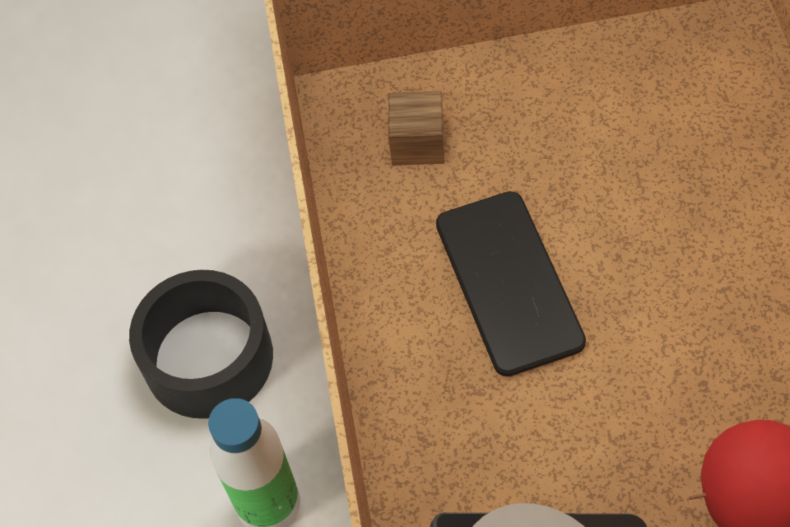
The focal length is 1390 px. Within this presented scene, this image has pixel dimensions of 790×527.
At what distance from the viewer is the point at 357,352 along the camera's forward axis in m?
1.00

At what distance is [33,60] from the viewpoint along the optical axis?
3.779ft

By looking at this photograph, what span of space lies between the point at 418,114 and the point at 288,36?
12.4cm

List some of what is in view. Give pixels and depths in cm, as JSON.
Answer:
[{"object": "bottle", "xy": [252, 465], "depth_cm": 84.4}]

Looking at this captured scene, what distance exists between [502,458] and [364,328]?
0.14 metres

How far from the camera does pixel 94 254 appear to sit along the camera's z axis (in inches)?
41.55

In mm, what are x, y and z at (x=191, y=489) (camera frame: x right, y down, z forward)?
(-140, 156, 957)

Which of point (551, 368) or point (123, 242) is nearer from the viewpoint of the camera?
point (551, 368)

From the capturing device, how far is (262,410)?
38.69 inches

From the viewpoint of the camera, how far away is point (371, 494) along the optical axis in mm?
943

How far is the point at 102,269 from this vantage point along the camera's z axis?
1048 mm

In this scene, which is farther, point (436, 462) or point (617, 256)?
point (617, 256)

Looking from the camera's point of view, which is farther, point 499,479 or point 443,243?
point 443,243

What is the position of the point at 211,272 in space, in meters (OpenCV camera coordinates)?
(-0.130, 0.007, 0.985)

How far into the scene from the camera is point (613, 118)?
1.08 metres

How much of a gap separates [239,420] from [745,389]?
362 millimetres

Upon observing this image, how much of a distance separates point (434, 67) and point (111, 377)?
0.35 m

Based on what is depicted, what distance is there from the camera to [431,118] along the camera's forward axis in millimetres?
1043
